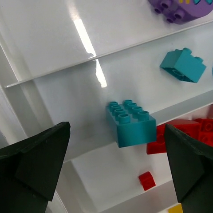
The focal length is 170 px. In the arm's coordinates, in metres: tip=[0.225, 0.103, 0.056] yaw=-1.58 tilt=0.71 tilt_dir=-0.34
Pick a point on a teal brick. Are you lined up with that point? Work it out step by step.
Teal brick: at (129, 122)
Going straight down, the gripper lands at: (115, 127)
Gap right in the picture: about 0.008 m
Gap up in the picture: about 0.008 m
Picture right, in the arm's axes = (cos(yaw), sin(yaw)) = (cos(-1.58), sin(-1.58)) = (-0.009, -1.000)
Picture up, in the arm's axes = (-sin(yaw), cos(yaw)) = (1.000, -0.009)
Move = gap right * picture right + gap up * picture up = 0.008 * (-0.009, -1.000) + 0.008 * (1.000, -0.009) = (0.008, -0.008) m
Goal = tip + move = (0.225, 0.103) + (0.008, -0.008) = (0.233, 0.095) m
Length of the move = sqrt(0.008^2 + (-0.008)^2) = 0.011 m
Lined up (within 0.02 m)? 0.011 < 0.02, so yes
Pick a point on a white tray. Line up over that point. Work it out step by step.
White tray: at (38, 31)
Going straight down, the gripper lands at: (115, 127)
Gap right in the picture: about -0.061 m
Gap up in the picture: about 0.082 m
Picture right, in the arm's axes = (cos(yaw), sin(yaw)) = (cos(-1.58), sin(-1.58)) = (-0.009, -1.000)
Picture up, in the arm's axes = (-sin(yaw), cos(yaw)) = (1.000, -0.009)
Move = gap right * picture right + gap up * picture up = -0.061 * (-0.009, -1.000) + 0.082 * (1.000, -0.009) = (0.083, 0.060) m
Goal = tip + move = (0.225, 0.103) + (0.083, 0.060) = (0.308, 0.163) m
Length of the move = sqrt(0.083^2 + 0.060^2) = 0.102 m
Lined up before the move (within 0.02 m)? 0.102 >= 0.02, so no
